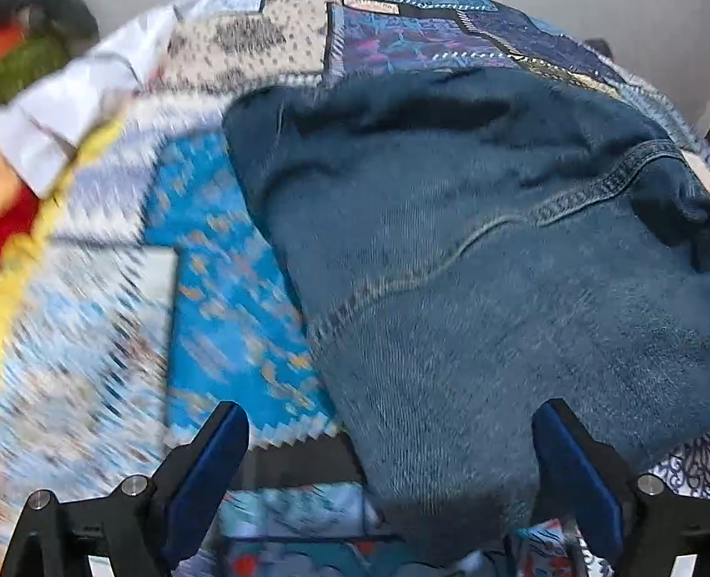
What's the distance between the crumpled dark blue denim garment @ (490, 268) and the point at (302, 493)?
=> ~0.136 m.
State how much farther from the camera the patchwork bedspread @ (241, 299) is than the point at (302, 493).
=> ~0.087 m.
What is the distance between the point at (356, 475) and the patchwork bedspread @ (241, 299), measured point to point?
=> ~0.141 m.
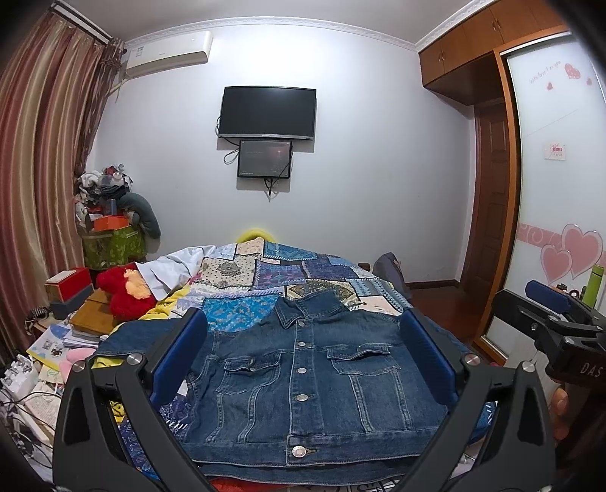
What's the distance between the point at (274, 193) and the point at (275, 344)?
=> ~1.454 m.
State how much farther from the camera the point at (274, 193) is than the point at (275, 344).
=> ~1.294 m.
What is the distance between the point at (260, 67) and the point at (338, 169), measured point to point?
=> ~1.140 m.
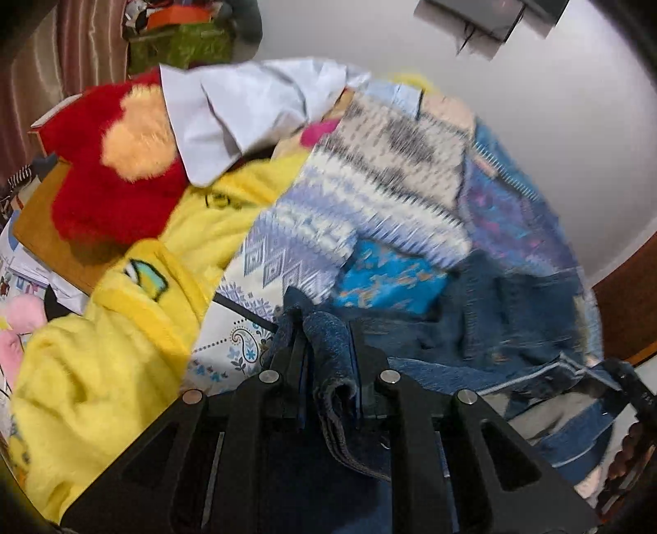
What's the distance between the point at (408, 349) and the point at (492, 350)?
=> ~0.103 m.
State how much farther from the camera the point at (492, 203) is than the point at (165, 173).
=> ~0.173 m.
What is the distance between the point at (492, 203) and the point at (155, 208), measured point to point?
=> ~0.534 m.
